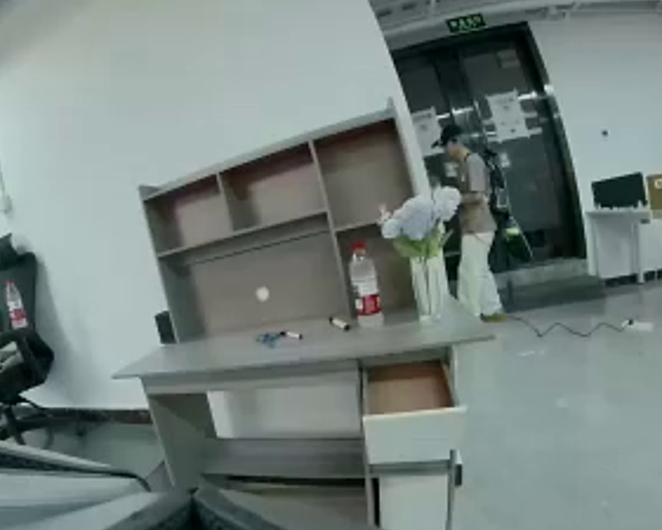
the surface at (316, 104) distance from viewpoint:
118 cm.
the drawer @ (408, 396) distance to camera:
82 cm.
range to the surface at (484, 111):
363 cm.
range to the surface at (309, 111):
119 cm.
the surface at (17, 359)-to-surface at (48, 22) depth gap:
17 cm.
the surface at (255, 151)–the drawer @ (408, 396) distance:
81 cm.
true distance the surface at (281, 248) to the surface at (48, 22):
168 cm.
